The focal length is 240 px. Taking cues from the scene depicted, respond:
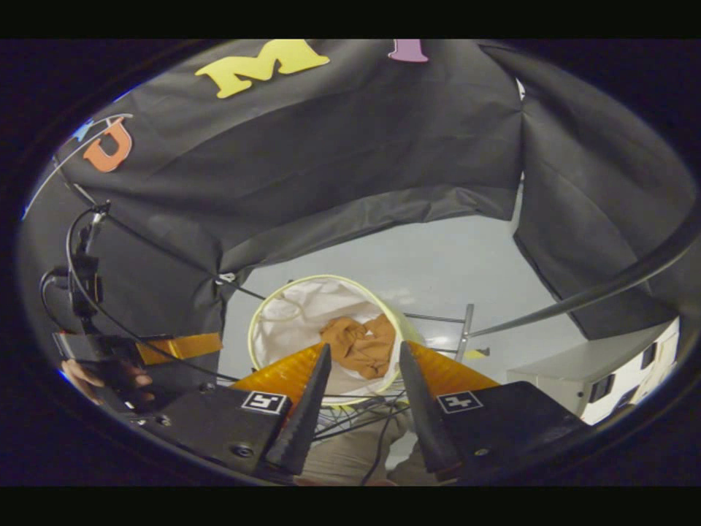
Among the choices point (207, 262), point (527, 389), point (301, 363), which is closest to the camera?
point (527, 389)

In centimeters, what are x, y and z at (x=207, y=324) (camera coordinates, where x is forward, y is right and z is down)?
(103.2, -73.3, 33.1)

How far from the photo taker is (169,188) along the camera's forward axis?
28.70 inches

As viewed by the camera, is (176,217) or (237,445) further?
(176,217)

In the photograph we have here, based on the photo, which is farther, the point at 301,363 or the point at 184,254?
the point at 184,254

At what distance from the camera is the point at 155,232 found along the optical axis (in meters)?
0.789

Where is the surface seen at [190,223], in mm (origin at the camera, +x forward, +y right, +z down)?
(940, -748, -234)

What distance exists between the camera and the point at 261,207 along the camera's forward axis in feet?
3.584

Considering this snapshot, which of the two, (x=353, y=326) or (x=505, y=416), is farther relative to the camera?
(x=353, y=326)

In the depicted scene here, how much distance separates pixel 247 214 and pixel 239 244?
6.95 inches

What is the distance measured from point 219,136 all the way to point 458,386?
105.6 cm

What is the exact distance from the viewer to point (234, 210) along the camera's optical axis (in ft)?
3.440

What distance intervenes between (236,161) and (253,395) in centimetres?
104.9

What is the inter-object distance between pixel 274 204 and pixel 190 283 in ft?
2.055

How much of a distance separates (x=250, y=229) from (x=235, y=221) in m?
0.090

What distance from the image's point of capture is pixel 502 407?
0.060m

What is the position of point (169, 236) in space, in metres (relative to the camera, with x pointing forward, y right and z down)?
(0.862, -0.822, -0.163)

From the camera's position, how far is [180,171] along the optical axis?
2.360ft

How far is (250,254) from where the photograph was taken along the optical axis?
1.097 meters

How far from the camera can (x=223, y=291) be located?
108.9 cm

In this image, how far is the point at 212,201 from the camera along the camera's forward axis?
935 millimetres

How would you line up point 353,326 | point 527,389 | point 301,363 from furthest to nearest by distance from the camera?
point 353,326 > point 301,363 > point 527,389

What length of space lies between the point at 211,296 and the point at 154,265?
1.160 feet
